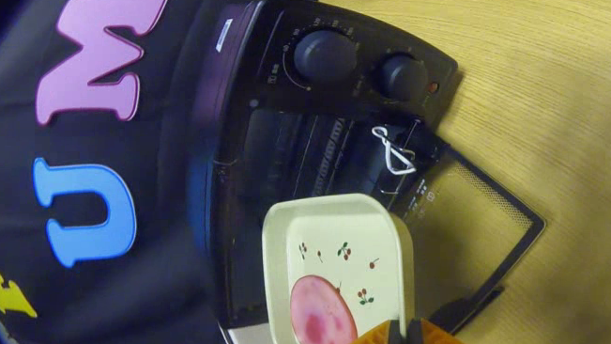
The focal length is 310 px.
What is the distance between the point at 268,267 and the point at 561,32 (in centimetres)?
31.5

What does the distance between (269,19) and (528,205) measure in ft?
0.767

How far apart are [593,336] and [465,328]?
13.0 cm

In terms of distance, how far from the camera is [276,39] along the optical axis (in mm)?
163

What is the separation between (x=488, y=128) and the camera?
22.3 cm

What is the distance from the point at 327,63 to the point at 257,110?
5.2 centimetres

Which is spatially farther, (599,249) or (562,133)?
(562,133)

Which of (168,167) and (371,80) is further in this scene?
(168,167)

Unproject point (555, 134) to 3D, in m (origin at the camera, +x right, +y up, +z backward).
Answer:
(0.178, 0.038, -0.170)

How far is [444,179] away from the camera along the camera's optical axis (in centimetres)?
26.2

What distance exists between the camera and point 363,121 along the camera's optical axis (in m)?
0.220

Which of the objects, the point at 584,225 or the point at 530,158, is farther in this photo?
the point at 530,158

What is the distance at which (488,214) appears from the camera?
0.220 meters

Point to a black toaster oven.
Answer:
(282, 133)

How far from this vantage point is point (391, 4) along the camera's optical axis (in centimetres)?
33.6

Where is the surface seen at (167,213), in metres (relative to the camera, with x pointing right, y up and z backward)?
(-0.390, -0.115, -0.786)

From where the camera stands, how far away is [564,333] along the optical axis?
14.3 cm

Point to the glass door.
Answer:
(474,226)

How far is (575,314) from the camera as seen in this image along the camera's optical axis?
139 millimetres

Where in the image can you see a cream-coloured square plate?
(358, 245)
